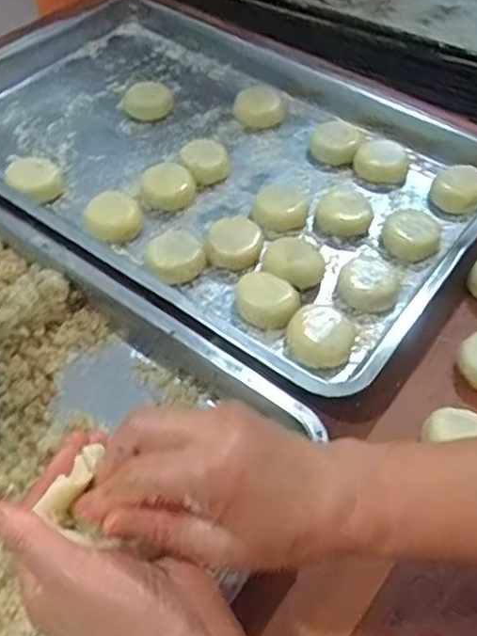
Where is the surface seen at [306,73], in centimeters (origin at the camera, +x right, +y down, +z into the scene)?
(8.4, -30.5, 77.6)

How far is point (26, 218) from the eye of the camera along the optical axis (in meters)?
0.574

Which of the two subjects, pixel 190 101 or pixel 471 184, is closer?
pixel 471 184

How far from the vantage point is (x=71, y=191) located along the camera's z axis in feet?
2.204

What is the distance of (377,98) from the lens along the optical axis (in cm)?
74.0

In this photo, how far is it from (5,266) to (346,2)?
88.2 centimetres

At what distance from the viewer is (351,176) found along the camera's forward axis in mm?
703

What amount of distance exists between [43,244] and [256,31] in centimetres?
58.3

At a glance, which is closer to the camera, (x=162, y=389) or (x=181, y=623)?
(x=181, y=623)

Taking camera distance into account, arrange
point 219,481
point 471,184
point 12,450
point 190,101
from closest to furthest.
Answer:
point 219,481
point 12,450
point 471,184
point 190,101

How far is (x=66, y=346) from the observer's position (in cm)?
53.0

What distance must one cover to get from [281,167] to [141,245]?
19.3cm

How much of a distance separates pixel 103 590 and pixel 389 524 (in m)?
0.140

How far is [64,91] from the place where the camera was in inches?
31.35

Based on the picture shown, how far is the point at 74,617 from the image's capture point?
0.283m

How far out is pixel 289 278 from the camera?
578 millimetres

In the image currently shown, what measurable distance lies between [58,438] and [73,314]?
0.376 ft

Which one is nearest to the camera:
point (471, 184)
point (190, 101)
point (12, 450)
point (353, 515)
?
point (353, 515)

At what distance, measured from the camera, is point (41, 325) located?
52.1cm

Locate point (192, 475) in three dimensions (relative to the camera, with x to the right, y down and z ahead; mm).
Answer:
(-21, 71, 283)

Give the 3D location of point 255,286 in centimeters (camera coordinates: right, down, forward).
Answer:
(1.5, -2.8, 54.5)

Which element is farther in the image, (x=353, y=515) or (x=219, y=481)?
(x=353, y=515)

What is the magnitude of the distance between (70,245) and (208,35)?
44.5 centimetres
